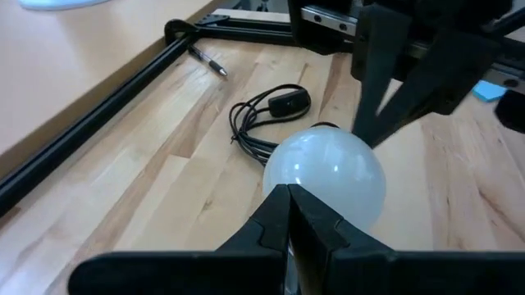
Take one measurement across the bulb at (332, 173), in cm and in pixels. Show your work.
Physical size ≈ 5.6 cm
Opposite edges: (273, 152), (384, 191)
Size in the image = √((384 − 273)² + (191 − 152)²) = 118 px
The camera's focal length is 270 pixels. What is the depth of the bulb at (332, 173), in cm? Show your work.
Distance = focal length × physical size / size in the image = 270 × 5.6 / 118 = 12.8 cm
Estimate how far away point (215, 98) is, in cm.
40.8
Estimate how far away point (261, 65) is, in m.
0.480
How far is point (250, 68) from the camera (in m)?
0.471
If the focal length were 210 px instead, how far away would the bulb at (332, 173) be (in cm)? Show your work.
Distance = focal length × physical size / size in the image = 210 × 5.6 / 118 = 10.0 cm
